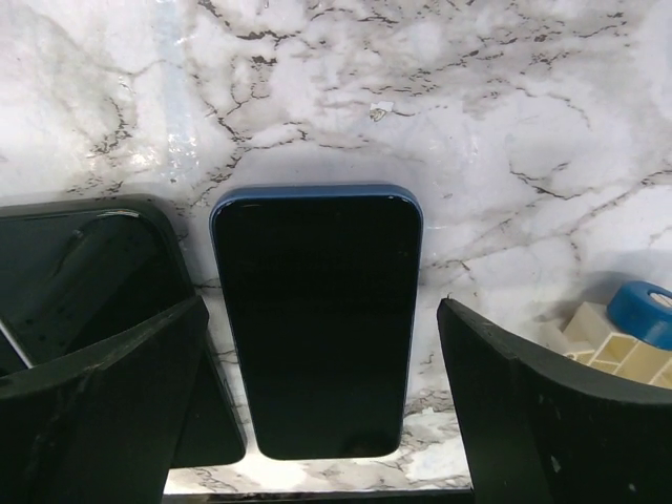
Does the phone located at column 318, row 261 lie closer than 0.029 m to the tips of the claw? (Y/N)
Y
